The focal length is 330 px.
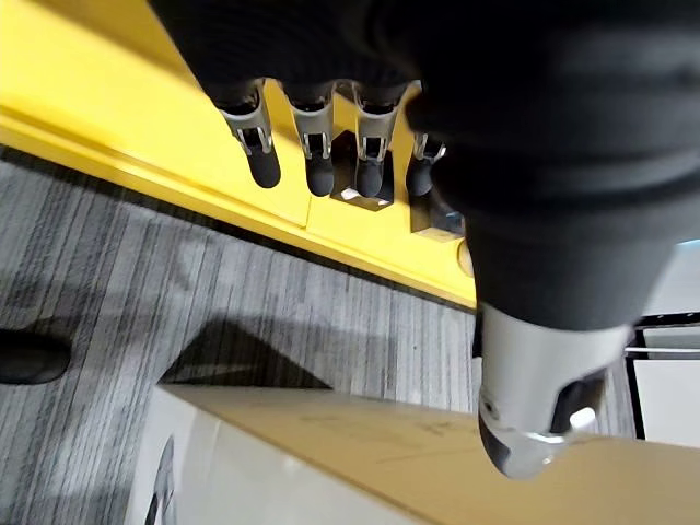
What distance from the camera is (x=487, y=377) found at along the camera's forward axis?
0.077 metres

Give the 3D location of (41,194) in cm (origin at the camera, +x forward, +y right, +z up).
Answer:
(46.8, -46.0, 10.9)

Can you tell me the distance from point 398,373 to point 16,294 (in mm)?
712

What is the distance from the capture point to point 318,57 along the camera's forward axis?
0.228 feet

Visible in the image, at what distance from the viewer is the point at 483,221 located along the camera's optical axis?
0.208 feet

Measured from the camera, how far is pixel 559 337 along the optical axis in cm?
6.3

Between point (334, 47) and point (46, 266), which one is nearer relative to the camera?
point (334, 47)

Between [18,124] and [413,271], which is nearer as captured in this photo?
[18,124]

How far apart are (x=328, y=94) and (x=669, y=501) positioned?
0.235m

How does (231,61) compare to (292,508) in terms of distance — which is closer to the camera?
(231,61)

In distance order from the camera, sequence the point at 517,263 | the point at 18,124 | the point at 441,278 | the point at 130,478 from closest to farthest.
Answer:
the point at 517,263 < the point at 18,124 < the point at 130,478 < the point at 441,278

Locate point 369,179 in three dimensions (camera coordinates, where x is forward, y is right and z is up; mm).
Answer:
(184, 5, 51)

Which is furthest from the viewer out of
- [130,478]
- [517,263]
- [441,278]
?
[441,278]

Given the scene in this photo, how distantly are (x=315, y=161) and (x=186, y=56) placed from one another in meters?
0.086

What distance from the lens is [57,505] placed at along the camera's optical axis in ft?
1.320

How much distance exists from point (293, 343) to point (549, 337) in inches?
24.98

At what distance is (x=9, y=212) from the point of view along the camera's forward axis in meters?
0.443

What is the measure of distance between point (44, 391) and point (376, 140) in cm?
54.9

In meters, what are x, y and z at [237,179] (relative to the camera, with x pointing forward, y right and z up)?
(0.439, -0.163, 0.121)

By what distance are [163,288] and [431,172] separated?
0.581 metres

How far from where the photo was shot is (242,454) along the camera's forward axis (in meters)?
0.223

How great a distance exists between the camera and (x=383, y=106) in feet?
0.449

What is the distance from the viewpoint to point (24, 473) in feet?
1.279
